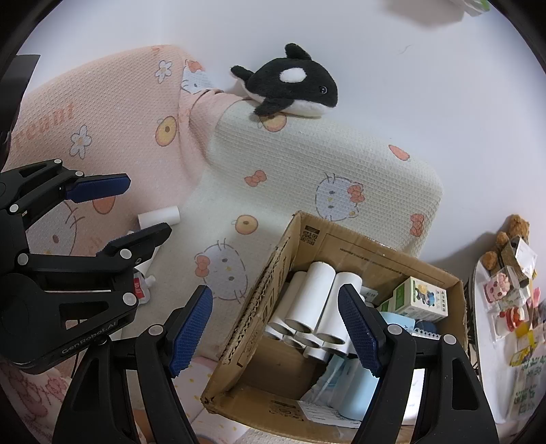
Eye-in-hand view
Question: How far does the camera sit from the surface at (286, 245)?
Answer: 23 centimeters

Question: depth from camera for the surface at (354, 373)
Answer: 21 centimeters

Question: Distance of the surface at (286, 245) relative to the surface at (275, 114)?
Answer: 27 centimeters

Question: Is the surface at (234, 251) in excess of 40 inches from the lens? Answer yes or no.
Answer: no

